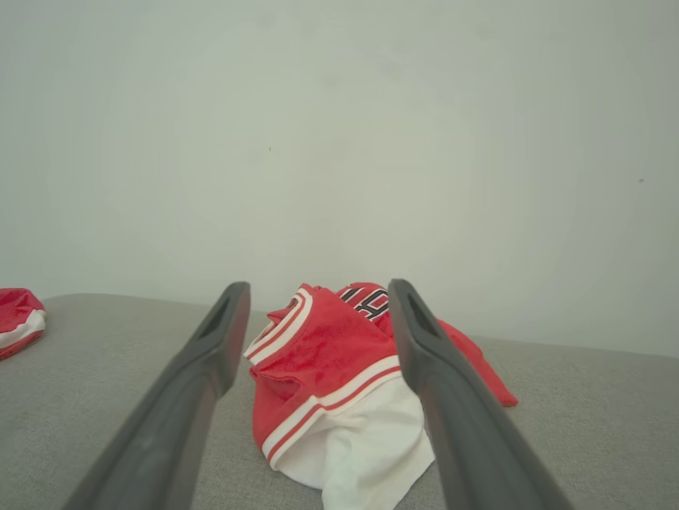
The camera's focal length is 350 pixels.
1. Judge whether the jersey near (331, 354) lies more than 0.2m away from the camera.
yes
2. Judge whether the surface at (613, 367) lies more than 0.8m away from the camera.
no
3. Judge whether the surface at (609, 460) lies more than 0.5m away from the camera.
no
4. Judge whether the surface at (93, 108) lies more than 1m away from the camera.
no
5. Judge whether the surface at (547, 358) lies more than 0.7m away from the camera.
no
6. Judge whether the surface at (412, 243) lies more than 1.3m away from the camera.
no
